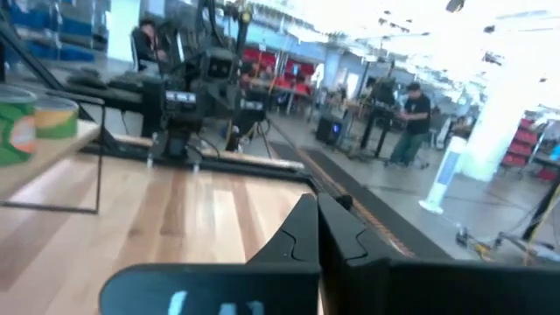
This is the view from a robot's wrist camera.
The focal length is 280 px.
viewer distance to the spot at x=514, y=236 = 10 ft
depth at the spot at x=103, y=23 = 13 ft
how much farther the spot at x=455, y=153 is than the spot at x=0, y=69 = 10 ft
